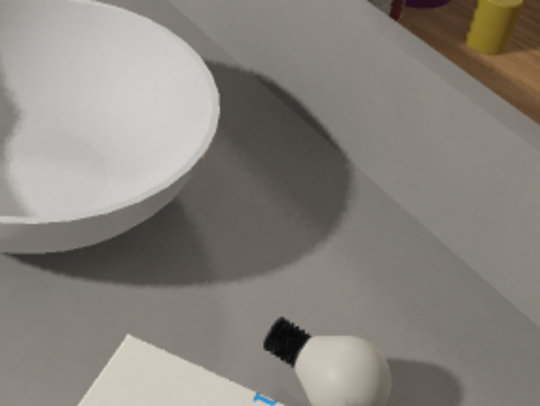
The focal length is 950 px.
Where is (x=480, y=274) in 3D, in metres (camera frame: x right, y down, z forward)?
(0.089, 0.030, 0.410)

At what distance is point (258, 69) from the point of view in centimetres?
48.6

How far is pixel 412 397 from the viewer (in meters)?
0.360

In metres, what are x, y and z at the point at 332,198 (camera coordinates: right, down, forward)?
(0.028, -0.002, 0.432)

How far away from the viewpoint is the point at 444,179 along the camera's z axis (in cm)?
40.6

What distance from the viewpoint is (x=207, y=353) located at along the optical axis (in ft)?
1.185

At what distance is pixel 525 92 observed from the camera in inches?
20.70

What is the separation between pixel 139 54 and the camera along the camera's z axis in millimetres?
435

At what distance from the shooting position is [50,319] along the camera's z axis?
0.362 metres

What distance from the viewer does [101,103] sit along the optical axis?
441 mm

